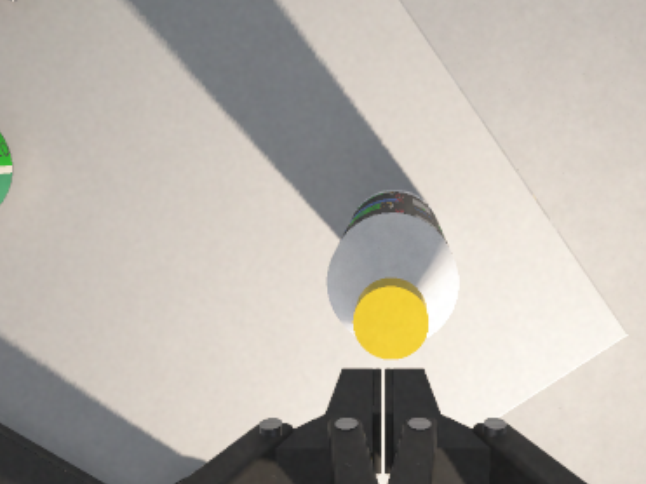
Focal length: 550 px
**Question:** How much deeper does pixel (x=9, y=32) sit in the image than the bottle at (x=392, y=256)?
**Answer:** 0.163 m.

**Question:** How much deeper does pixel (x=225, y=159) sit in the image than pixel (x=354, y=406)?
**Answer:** 0.279 m.

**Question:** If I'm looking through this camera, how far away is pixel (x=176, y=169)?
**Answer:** 0.412 m.

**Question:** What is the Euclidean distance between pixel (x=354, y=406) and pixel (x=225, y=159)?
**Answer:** 0.305 m.

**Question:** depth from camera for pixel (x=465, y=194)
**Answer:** 0.387 m.

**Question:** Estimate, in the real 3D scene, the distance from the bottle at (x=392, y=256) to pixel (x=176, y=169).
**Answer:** 0.223 m.

